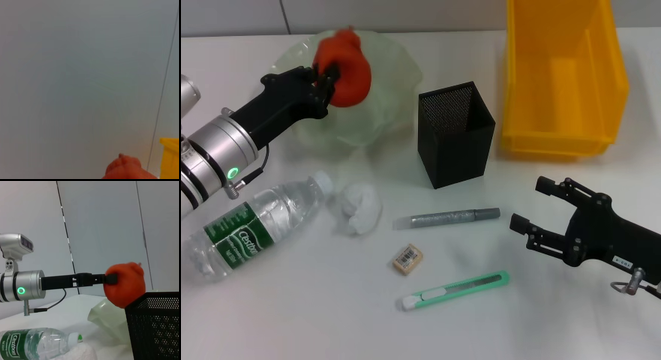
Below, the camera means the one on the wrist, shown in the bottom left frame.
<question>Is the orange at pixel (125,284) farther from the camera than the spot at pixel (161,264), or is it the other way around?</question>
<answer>That would be the spot at pixel (161,264).</answer>
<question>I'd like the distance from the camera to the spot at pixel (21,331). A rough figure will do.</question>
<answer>Estimated at 446 mm.</answer>
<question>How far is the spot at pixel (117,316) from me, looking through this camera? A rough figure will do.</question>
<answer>About 530 mm.</answer>
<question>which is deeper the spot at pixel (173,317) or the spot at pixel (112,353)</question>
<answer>Probably the spot at pixel (112,353).</answer>
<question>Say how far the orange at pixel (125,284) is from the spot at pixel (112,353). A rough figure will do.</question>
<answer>Roughly 129 mm.</answer>
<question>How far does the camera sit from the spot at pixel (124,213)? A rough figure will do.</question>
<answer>687 mm from the camera.</answer>
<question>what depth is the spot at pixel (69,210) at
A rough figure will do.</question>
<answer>The depth is 910 mm.</answer>
